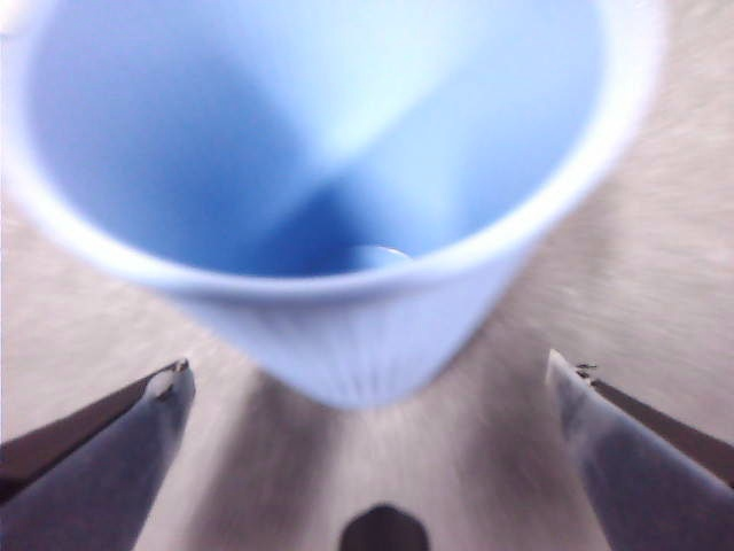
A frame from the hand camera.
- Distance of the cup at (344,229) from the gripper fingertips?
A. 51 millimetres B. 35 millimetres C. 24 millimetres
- A.
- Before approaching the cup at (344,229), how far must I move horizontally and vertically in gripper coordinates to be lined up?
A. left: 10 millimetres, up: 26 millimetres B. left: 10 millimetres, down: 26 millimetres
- A.
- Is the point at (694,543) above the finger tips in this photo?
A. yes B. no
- B.
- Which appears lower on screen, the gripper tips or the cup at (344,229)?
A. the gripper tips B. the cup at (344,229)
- A.
